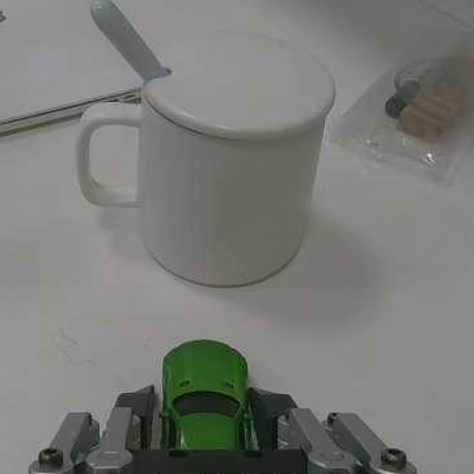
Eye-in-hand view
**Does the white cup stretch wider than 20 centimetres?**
No

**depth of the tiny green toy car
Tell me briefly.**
20.3 centimetres or so.

